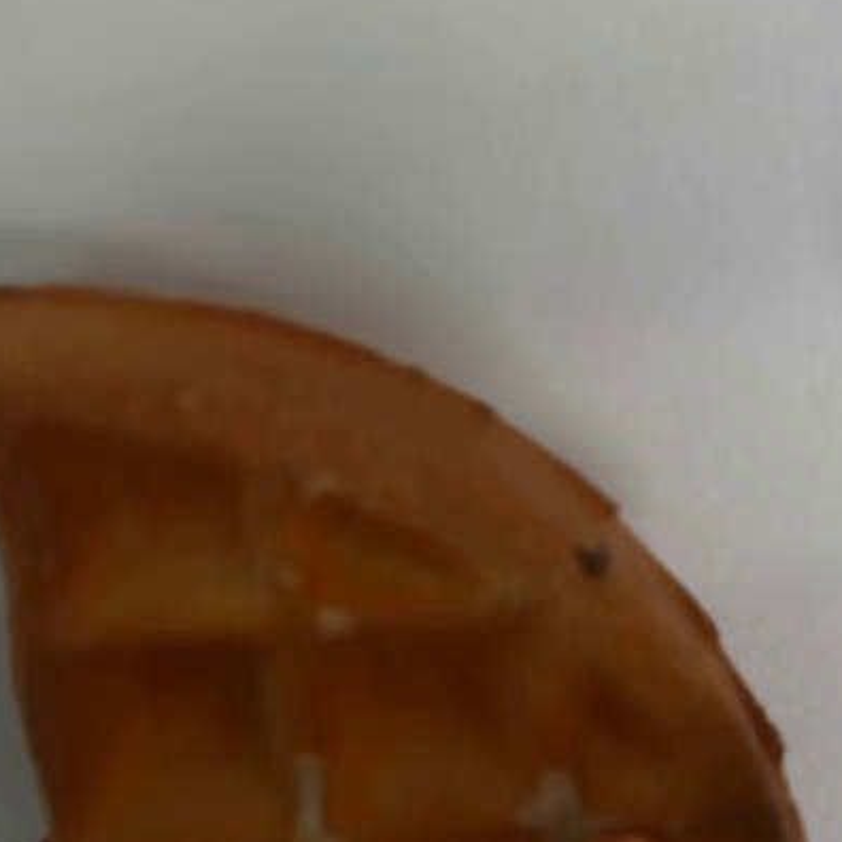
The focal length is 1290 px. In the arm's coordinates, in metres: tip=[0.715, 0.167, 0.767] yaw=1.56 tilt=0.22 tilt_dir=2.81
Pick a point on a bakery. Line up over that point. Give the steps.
Bakery: at (349, 662)
Going straight down, the gripper lands at: (374, 767)
Offset right in the picture ≈ -0.003 m
Offset up in the picture ≈ 0.014 m
Picture right, in the arm's axes = (cos(yaw), sin(yaw)) = (cos(1.56), sin(1.56)) = (0.011, 1.000)
Picture up, in the arm's axes = (-sin(yaw), cos(yaw)) = (-1.000, 0.011)
Move = offset right × picture right + offset up × picture up = -0.003 × (0.011, 1.000) + 0.014 × (-1.000, 0.011) = (-0.014, -0.003) m
New position = tip + move = (0.715, 0.167) + (-0.014, -0.003) = (0.701, 0.164) m
Length of the move = √((-0.014)² + (-0.003)²) = 0.014 m
Lined up to begin with (within 0.02 m)? 0.014 < 0.02, so yes
